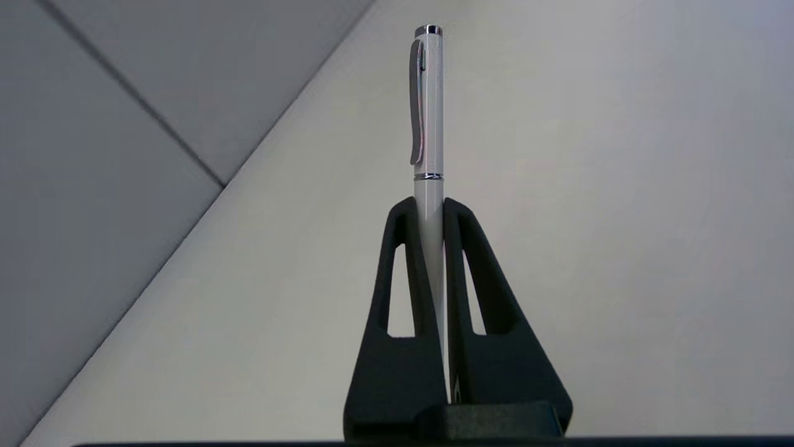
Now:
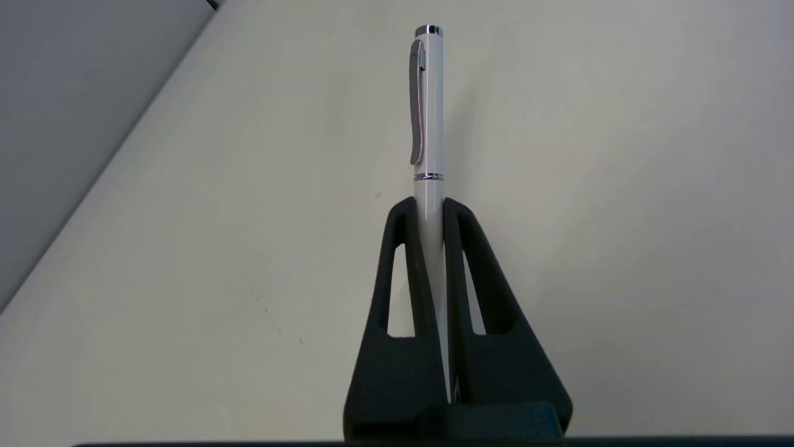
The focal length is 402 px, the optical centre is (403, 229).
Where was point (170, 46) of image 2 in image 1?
[192, 212]
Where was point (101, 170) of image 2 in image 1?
[138, 293]
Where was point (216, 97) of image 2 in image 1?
[222, 246]
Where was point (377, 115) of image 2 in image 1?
[326, 262]
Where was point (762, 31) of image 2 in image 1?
[517, 226]
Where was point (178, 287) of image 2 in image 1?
[197, 372]
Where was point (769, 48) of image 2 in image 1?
[520, 234]
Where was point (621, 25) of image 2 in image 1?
hidden
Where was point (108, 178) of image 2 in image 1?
[143, 299]
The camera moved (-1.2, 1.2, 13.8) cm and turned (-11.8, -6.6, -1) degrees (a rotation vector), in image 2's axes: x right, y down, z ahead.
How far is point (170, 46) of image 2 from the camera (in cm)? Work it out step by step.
Match in image 1: (192, 212)
Lens distortion: small
Corrected for the turn = (192, 212) rotated by (11.8, 6.6, 1) degrees = (244, 127)
Shift in y = 127 - 46 = 81 px
Pixels from centre = 127 - 229 = -102 px
Depth = (focal length × move down - pixels from centre × move ahead) / shift = (402 × 1.2 - (-102) × 13.8) / 81 = (482.4 - (-1407.6)) / 81 = 1890 / 81 = 23.3 cm
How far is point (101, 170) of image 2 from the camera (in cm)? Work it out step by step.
Match in image 1: (138, 293)
Lens distortion: small
Corrected for the turn = (138, 293) rotated by (11.8, 6.6, 1) degrees = (202, 204)
Shift in x = 202 - 101 = 101 px
Pixels from centre = 202 - 403 = -201 px
Depth = (focal length × move right - pixels from centre × move ahead) / shift = (402 × (-1.2) - (-201) × 13.8) / 101 = (-482.4 - (-2773.8)) / 101 = 2291.4 / 101 = 22.7 cm
